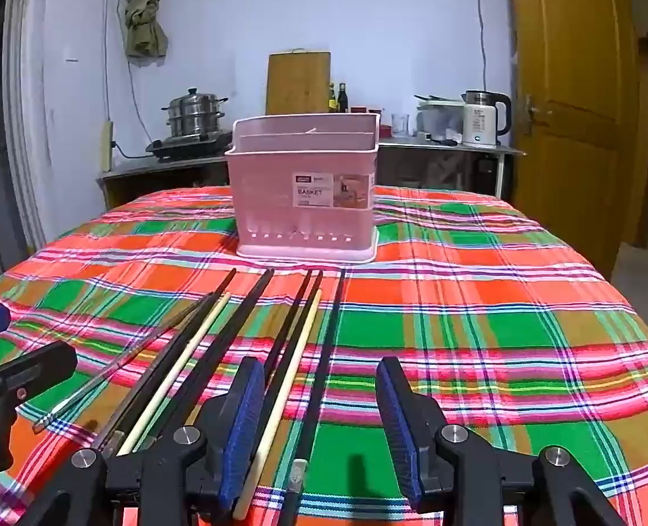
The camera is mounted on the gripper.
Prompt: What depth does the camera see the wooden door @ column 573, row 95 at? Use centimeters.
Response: 120 centimeters.

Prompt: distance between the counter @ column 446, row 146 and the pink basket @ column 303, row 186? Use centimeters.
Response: 113 centimeters.

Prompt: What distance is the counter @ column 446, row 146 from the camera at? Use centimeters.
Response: 127 centimeters.

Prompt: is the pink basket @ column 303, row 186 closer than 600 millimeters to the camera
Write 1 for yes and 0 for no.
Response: 1

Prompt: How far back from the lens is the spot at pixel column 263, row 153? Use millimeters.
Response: 315 millimeters.

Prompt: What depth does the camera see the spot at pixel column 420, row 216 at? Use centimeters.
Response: 46 centimeters.

